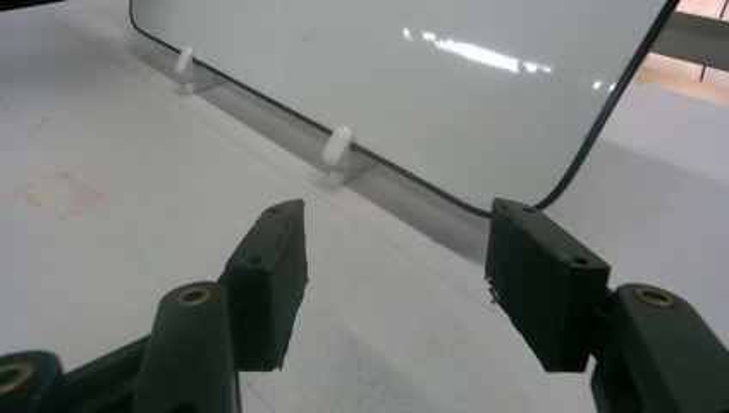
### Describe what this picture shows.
Two dark gripper fingers reach over a pale surface with faint red marks, towards a glossy white panel with a dark edge and small white supports along its lower side.

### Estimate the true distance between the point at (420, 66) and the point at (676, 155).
20.1 centimetres

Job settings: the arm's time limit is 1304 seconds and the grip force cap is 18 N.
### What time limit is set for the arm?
1304 seconds

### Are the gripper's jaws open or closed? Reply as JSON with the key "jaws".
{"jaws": "open"}

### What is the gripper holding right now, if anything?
nothing

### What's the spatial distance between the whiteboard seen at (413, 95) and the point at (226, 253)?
12.8 centimetres

